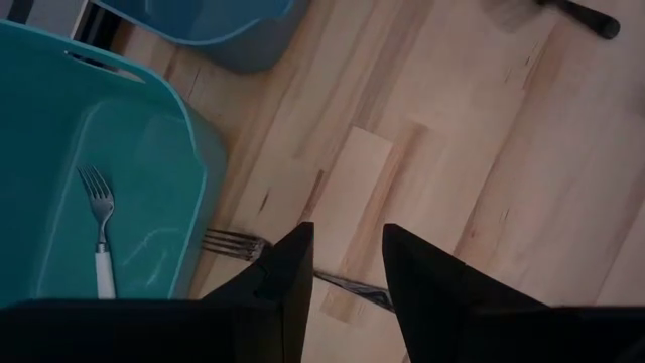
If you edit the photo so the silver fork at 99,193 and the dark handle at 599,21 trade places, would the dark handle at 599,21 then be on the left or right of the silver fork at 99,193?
Left.
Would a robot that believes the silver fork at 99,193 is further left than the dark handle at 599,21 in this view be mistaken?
No.
